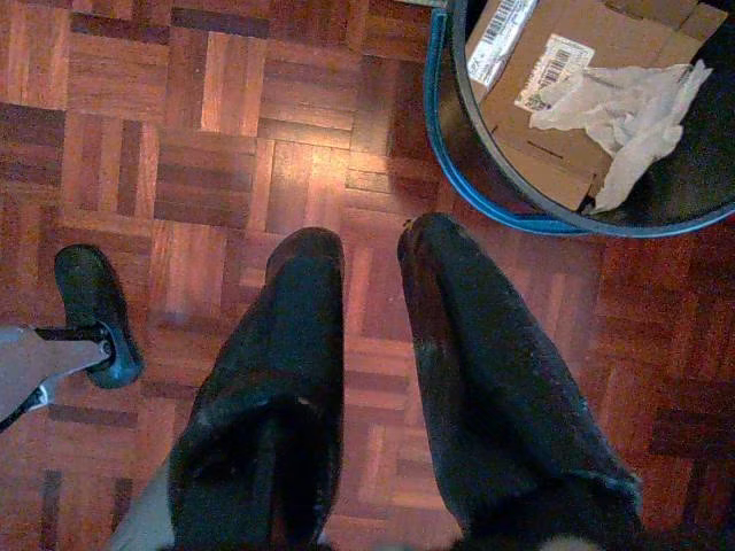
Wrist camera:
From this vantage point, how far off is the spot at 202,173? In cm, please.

62.5

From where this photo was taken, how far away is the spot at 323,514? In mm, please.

72

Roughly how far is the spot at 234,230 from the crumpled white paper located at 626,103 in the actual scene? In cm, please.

47.9

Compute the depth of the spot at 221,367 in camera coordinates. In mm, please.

69

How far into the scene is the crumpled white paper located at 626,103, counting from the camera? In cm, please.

42.3

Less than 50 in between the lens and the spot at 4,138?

Yes

